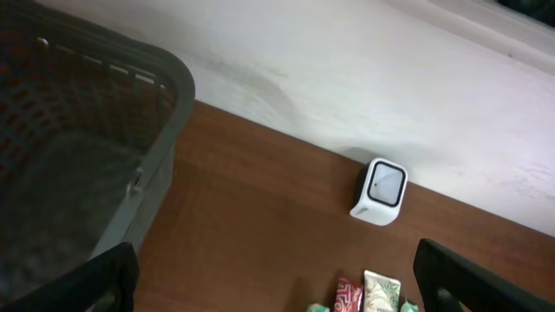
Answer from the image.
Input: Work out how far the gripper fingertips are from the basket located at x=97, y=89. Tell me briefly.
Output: It's 17.3 inches.
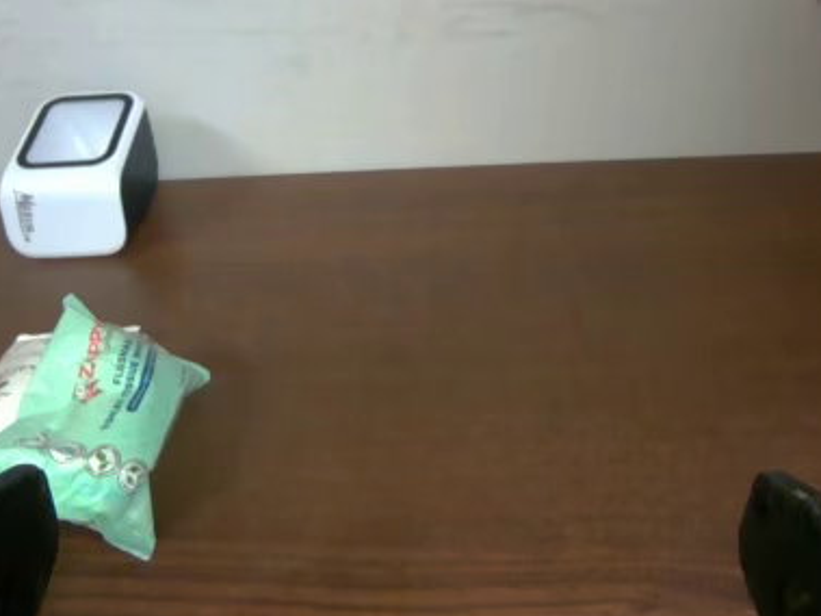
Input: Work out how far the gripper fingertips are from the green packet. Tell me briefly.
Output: It's 10.2 inches.
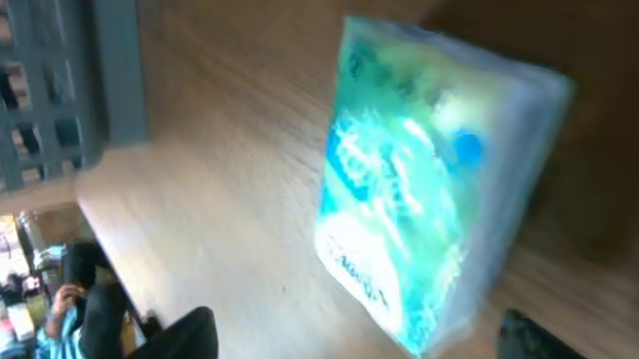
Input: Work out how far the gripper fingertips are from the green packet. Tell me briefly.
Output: It's 2.1 inches.
